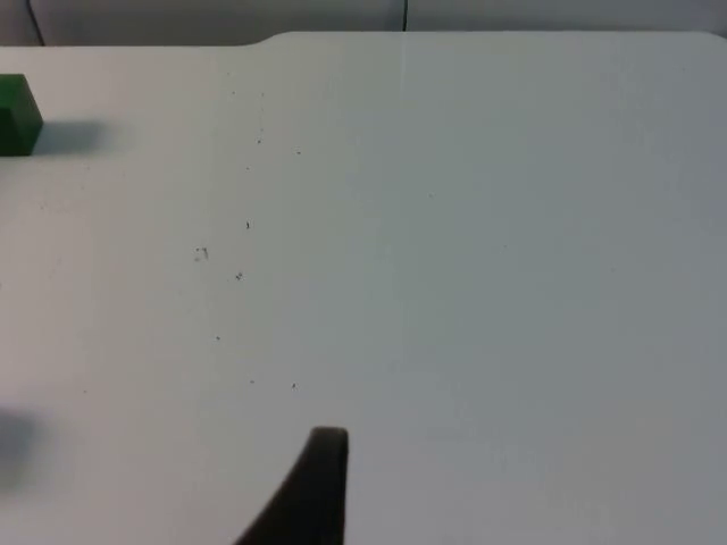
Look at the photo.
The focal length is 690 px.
From where this photo was taken, how far away is point (374, 173)? Use inches.
Answer: 23.4 inches
How far do you reckon point (89, 311) is from point (571, 326)? Use inches.
Answer: 13.3 inches
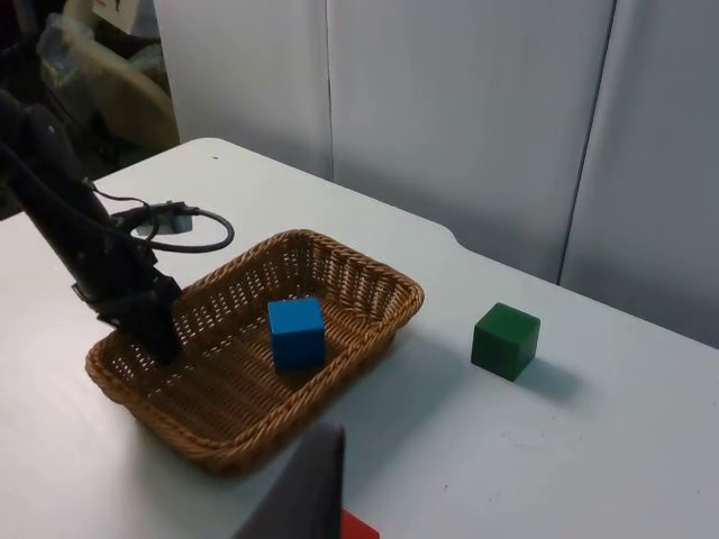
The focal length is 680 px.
From where this photo was taken, how far away is point (704, 165)? Use inches.
Answer: 28.2 inches
How far do you reckon the blue cube at (296, 331) is from point (312, 30)? Use inches.
Answer: 20.9 inches
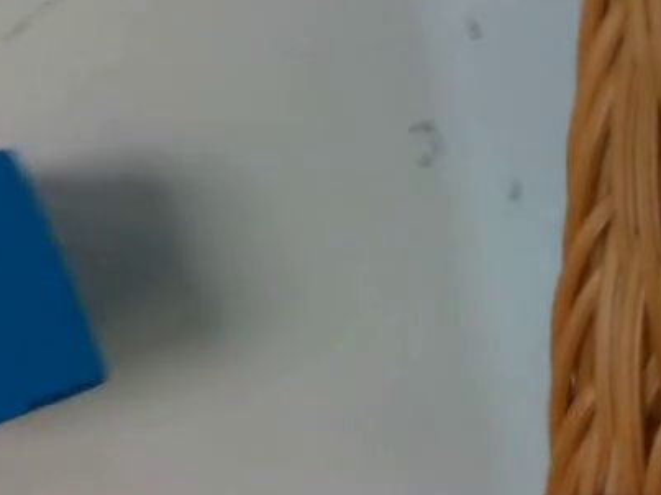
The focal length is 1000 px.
From where this photo was taken, how far away is point (23, 87)? Use inches.
Answer: 10.0 inches
How far do you reckon point (442, 205) is from point (91, 297)? Use inches.
Answer: 4.8 inches
